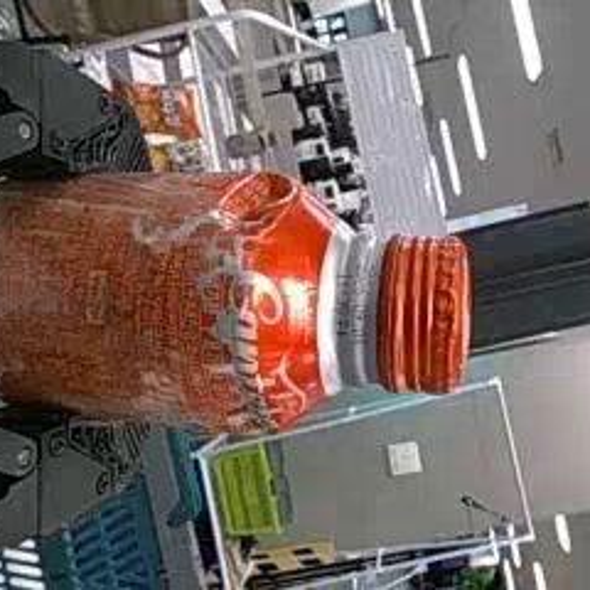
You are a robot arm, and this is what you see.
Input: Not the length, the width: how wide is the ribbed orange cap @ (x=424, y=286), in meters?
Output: 0.022m.
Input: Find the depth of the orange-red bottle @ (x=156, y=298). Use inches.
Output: 4.8in.
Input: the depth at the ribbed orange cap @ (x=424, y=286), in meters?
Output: 0.130m.
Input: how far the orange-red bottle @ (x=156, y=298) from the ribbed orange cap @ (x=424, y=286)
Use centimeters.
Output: 6.3cm.
